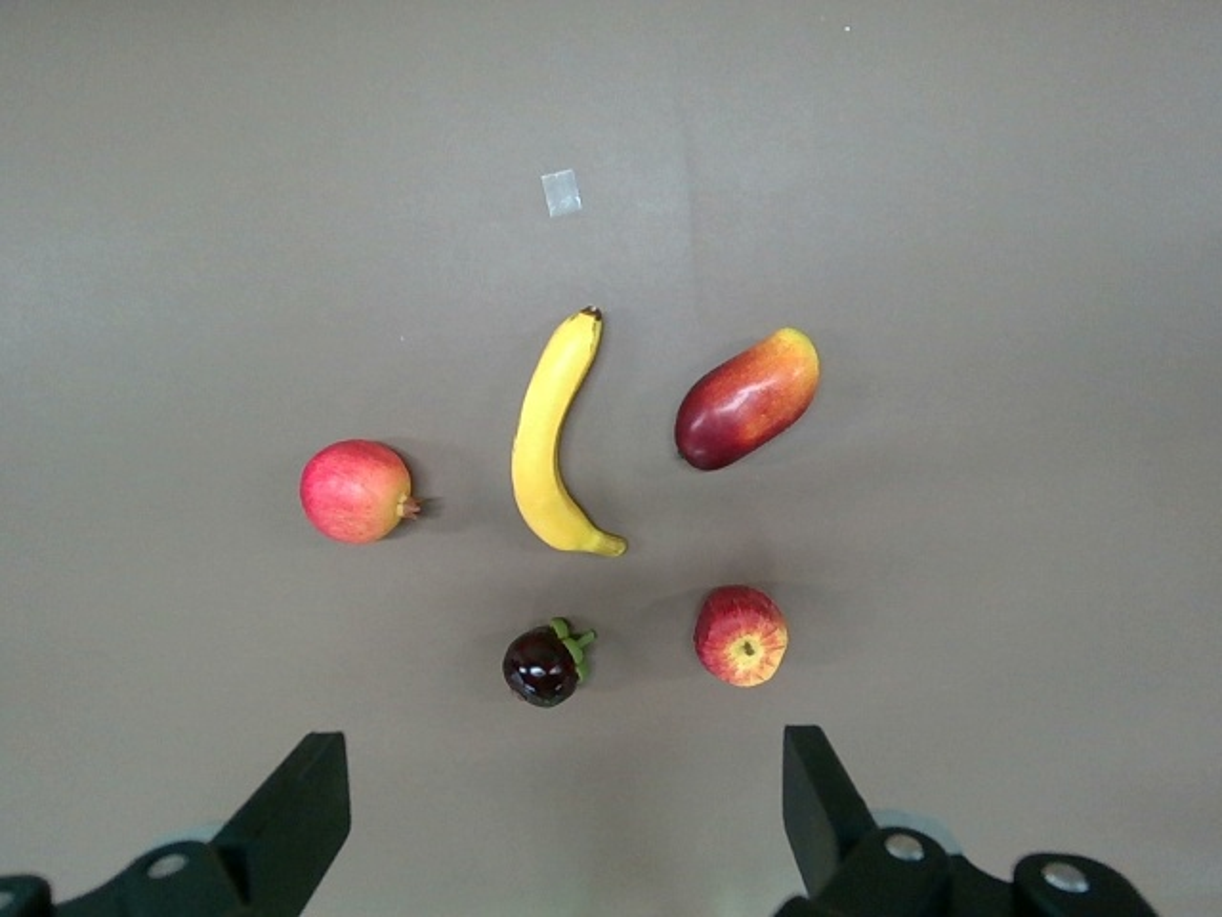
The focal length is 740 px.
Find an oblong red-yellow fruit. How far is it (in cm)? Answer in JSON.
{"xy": [749, 400], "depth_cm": 50.7}
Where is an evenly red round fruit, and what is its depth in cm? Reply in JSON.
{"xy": [358, 482], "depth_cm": 52.3}
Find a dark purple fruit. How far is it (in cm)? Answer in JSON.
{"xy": [545, 660], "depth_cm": 56.1}
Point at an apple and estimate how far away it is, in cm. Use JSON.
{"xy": [739, 639], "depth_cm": 53.7}
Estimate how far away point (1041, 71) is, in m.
0.51
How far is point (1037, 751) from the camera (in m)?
0.61
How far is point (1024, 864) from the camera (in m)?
0.10
